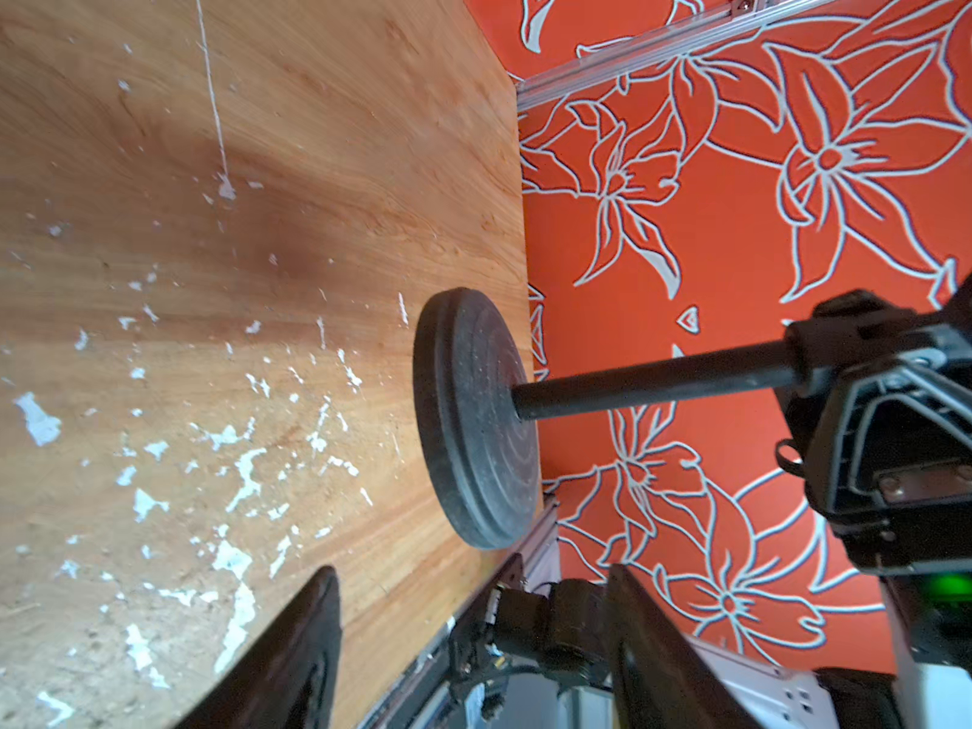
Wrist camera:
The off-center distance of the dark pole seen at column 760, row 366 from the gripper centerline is 11 cm right.
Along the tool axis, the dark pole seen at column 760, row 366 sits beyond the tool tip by 7 cm.
